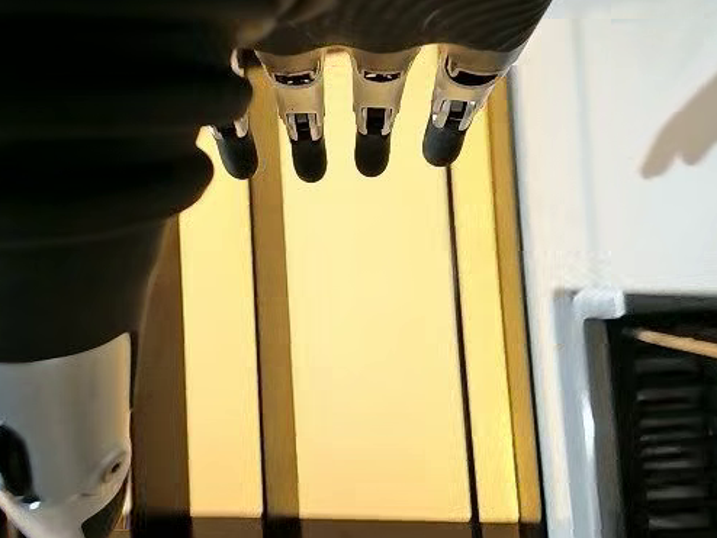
- What's the camera depth reading for pixel column 86, row 342 in millimeters?
- 61 millimeters.
- Would you say pixel column 289, row 369 lies more than 400 millimeters from where the camera is?
- Yes.
- How far is pixel column 161, row 112 from where the picture was taken in millimeters?
- 58 millimeters.
